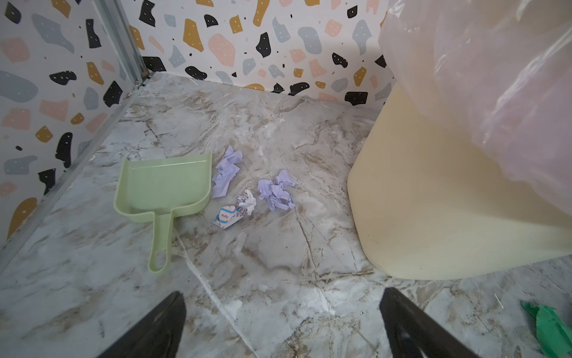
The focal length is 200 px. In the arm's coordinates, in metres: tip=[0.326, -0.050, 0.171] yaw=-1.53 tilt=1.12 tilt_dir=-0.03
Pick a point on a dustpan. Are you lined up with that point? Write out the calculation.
Dustpan: pixel (164, 185)
Where the gripper would land, going straight down: (260, 333)
Gap right in the image ≈ -0.155 m
Gap up in the image ≈ 0.174 m
Image right, in the arm's axes = (cos(yaw), sin(yaw)) = (cos(-1.53), sin(-1.53)) = (0.041, -0.999)
Image up, in the arm's axes = (-sin(yaw), cos(yaw)) = (0.999, 0.041)
Move = gap right * image right + gap up * image up = -0.155 * (0.041, -0.999) + 0.174 * (0.999, 0.041) = (0.167, 0.162) m
Goal = tip + move = (0.326, -0.050) + (0.167, 0.162) = (0.493, 0.112) m
Length of the move = sqrt(0.167^2 + 0.162^2) = 0.233 m
Lined up (within 0.02 m)? 0.233 >= 0.02, so no
